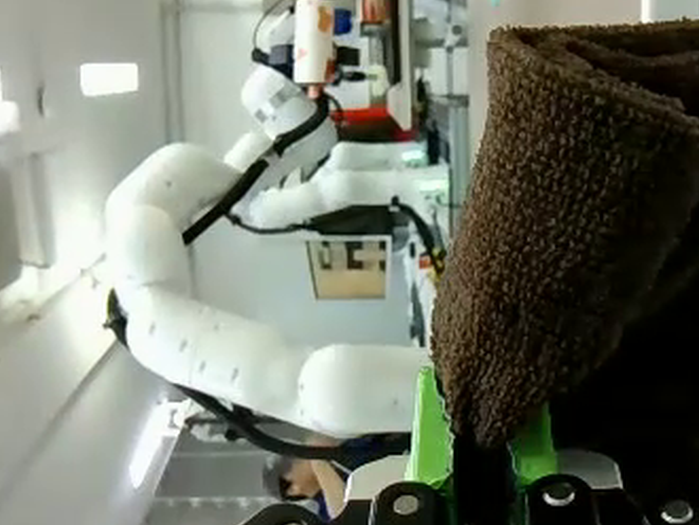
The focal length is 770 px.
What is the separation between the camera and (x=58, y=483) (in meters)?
3.602

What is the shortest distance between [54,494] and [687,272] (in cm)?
390.8

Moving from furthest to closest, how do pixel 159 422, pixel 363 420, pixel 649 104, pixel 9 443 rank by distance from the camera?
pixel 159 422
pixel 9 443
pixel 363 420
pixel 649 104

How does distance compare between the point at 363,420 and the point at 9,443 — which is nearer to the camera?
the point at 363,420

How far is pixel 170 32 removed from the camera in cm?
548.7

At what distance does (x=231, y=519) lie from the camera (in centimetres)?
470.5

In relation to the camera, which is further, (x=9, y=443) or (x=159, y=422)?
(x=159, y=422)

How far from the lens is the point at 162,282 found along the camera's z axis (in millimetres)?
1024

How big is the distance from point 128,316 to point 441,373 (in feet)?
3.091

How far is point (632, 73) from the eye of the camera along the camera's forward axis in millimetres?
109

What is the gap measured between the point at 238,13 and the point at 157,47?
2.143 feet

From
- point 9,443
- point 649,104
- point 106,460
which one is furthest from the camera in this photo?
point 106,460

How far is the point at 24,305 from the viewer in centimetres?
340.3

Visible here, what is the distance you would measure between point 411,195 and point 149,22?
11.850 feet

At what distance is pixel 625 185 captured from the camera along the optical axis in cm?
10.0

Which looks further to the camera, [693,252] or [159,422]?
[159,422]

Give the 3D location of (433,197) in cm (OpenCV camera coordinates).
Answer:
(26.3, -20.3, 242.6)

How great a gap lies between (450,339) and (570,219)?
3.0 centimetres

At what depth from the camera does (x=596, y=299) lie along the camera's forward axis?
0.352ft

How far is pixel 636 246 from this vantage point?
0.337ft

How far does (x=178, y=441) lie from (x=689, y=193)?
5.559 metres

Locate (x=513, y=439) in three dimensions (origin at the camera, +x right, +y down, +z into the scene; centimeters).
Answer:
(2.5, 2.8, 11.6)

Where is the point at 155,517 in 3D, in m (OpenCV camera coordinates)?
(-1.282, 1.662, 4.758)
